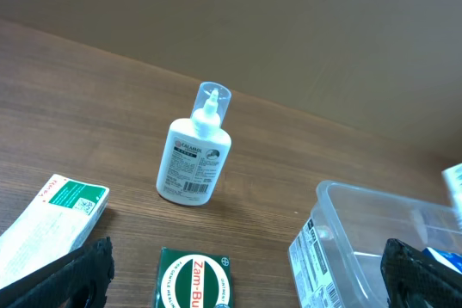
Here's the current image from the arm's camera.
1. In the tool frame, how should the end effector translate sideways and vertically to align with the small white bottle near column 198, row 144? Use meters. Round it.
left 0.05 / down 0.04
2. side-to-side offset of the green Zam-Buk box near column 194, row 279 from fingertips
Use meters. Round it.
left 0.04
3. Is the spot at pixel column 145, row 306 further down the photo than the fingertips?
yes
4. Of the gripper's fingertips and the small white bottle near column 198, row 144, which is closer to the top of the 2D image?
the small white bottle near column 198, row 144
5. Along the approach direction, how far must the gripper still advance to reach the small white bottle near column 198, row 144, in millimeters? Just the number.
170
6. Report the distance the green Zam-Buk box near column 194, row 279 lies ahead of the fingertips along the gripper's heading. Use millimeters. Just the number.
85
